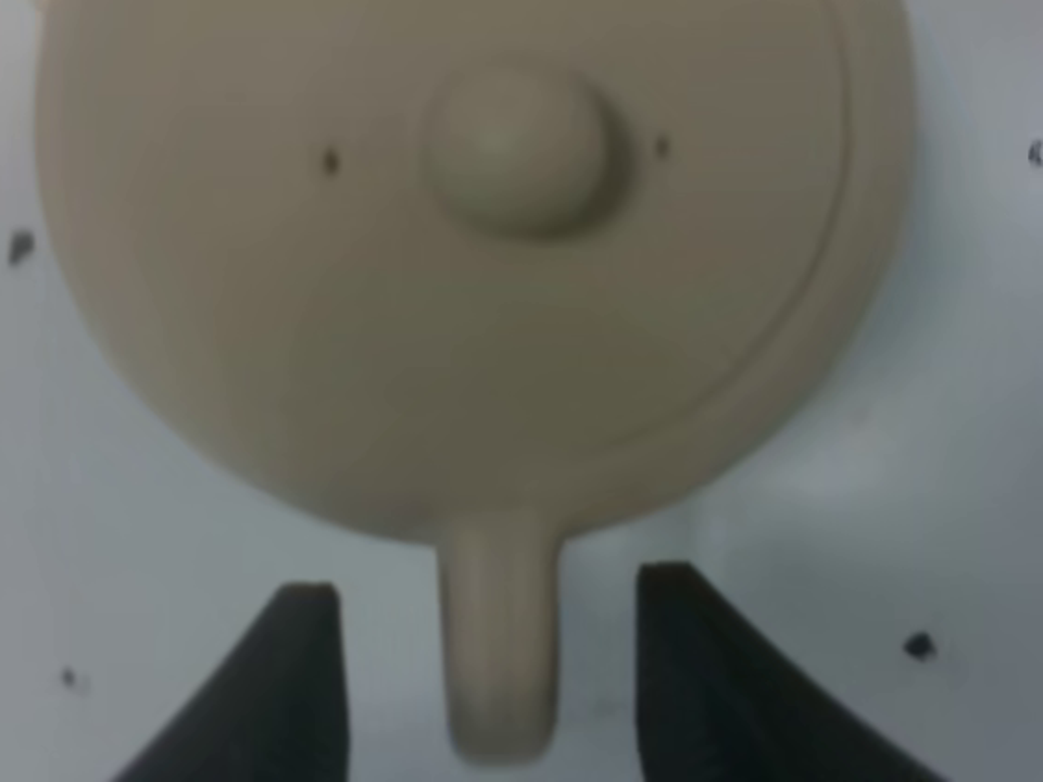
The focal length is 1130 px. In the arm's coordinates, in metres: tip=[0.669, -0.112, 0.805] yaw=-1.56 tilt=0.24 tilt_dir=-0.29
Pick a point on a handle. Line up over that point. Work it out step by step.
Handle: at (497, 560)
Going straight down, the gripper lands at: (477, 620)
Gap right in the picture ≈ 0.002 m
Gap up in the picture ≈ 0.008 m
Picture right, in the arm's axes = (cos(yaw), sin(yaw)) = (cos(-1.56), sin(-1.56)) = (0.011, -1.000)
Picture up, in the arm's axes = (-sin(yaw), cos(yaw)) = (1.000, 0.011)
Move = gap right × picture right + gap up × picture up = 0.002 × (0.011, -1.000) + 0.008 × (1.000, 0.011) = (0.008, -0.002) m
Target = tip + move = (0.669, -0.112) + (0.008, -0.002) = (0.677, -0.114) m
Distance to move = √(0.008² + (-0.002)²) = 0.008 m
Lined up before the move (within 0.02 m)? 0.008 < 0.02, so yes
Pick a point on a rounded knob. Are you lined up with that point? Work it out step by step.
Rounded knob: at (517, 156)
Going straight down, the gripper lands at: (477, 620)
Gap right in the picture ≈ 0.003 m
Gap up in the picture ≈ 0.049 m
Picture right, in the arm's axes = (cos(yaw), sin(yaw)) = (cos(-1.56), sin(-1.56)) = (0.011, -1.000)
Picture up, in the arm's axes = (-sin(yaw), cos(yaw)) = (1.000, 0.011)
Move = gap right × picture right + gap up × picture up = 0.003 × (0.011, -1.000) + 0.049 × (1.000, 0.011) = (0.049, -0.002) m
Target = tip + move = (0.669, -0.112) + (0.049, -0.002) = (0.718, -0.114) m
Distance to move = √(0.049² + (-0.002)²) = 0.049 m
Lined up (within 0.02 m)? 0.049 ≥ 0.02, so no
